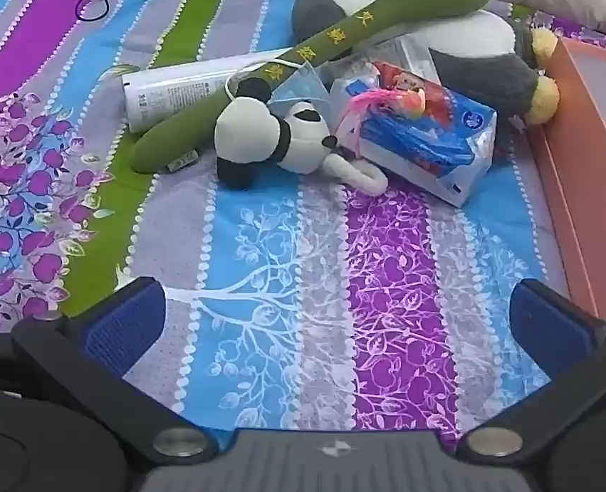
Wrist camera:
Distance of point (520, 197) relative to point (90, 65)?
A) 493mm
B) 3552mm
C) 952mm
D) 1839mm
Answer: A
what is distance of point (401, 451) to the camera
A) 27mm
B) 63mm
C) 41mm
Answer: B
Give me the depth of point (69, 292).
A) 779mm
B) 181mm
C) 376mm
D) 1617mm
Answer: C
